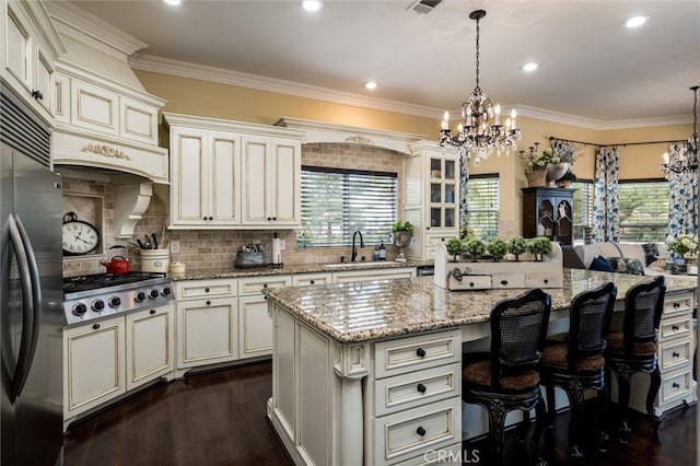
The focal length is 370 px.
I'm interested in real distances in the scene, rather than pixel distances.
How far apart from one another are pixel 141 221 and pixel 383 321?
3.01 meters

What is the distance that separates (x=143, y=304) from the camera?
2984 mm

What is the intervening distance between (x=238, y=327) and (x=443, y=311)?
2.35 m

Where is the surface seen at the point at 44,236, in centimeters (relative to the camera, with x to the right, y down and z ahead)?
(-142, 2, 173)

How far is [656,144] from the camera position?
6215 millimetres

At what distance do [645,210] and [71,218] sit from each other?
318 inches

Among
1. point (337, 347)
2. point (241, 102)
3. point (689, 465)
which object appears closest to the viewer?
point (337, 347)

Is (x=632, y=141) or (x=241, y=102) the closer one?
(x=241, y=102)

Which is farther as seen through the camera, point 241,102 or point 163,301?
point 241,102

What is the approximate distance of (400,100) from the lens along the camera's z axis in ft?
16.8

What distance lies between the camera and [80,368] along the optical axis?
2.55 metres

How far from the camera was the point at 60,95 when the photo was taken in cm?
259

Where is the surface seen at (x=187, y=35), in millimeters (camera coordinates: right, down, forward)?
(-1437, -1747, 3301)

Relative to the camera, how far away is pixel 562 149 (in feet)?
19.4

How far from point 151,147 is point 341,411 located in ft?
9.25

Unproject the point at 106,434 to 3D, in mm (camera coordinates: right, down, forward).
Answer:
(-1610, 1335, 2469)

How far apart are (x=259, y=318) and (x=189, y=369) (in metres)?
0.75

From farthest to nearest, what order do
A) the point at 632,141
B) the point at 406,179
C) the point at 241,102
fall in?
the point at 632,141
the point at 406,179
the point at 241,102

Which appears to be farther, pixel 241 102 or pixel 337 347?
pixel 241 102

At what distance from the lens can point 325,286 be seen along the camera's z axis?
8.57ft

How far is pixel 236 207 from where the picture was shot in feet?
12.6

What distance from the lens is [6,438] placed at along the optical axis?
132cm

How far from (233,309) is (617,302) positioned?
10.1ft
